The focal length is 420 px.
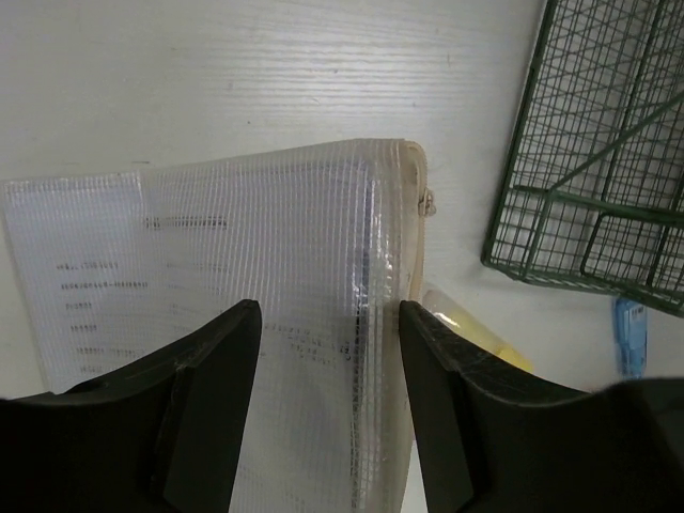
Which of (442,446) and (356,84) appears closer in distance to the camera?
(442,446)

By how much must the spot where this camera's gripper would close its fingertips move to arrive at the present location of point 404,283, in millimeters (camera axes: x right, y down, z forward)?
(28, -8, 5)

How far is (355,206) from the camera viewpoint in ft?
0.524

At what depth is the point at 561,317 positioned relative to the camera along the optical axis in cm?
35.1

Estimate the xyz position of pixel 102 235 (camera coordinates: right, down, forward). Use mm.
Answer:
(-137, -15, 235)

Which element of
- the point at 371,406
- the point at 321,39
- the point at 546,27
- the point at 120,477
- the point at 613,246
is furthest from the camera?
the point at 613,246

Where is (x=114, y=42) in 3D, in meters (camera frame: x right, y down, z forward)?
(-0.122, -0.117, 0.219)

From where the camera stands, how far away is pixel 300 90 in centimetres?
25.1

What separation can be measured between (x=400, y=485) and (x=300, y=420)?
1.81 inches

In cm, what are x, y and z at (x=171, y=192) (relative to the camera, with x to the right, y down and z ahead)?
(-9.4, -3.8, 22.6)

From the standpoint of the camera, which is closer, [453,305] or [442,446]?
[442,446]

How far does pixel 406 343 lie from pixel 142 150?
0.189 meters

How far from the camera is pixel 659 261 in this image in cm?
36.6

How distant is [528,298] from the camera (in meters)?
0.337

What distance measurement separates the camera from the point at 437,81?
0.274 m

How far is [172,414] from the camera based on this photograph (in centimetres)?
7.7

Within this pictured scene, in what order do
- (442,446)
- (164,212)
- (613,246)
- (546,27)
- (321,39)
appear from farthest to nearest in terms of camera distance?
(613,246) → (546,27) → (321,39) → (164,212) → (442,446)

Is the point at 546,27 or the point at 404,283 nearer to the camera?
the point at 404,283

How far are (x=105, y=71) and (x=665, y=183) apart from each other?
42.0 centimetres

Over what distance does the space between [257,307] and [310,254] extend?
0.036 meters

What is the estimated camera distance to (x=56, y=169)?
0.737ft

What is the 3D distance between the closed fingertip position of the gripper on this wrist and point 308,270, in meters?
0.028

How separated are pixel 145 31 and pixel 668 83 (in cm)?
37.5

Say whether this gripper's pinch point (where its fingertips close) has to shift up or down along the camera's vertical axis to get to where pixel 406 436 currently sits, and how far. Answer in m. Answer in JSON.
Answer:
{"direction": "down", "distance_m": 0.049}

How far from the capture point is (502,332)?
337 millimetres

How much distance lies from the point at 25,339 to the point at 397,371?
222mm

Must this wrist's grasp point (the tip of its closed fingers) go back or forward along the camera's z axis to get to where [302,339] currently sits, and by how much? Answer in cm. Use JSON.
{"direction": "forward", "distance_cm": 2.2}
